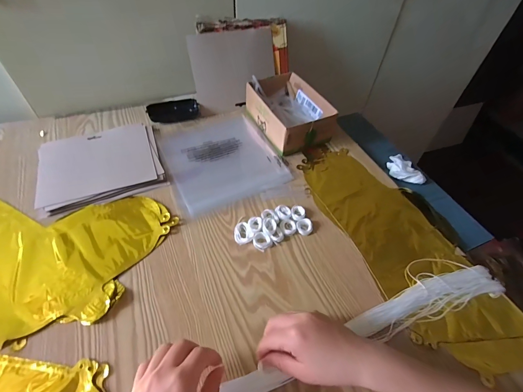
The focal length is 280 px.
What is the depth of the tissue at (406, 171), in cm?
56.8
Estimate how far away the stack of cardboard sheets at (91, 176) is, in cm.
52.2
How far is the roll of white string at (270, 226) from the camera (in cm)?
44.5
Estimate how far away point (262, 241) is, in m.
0.429
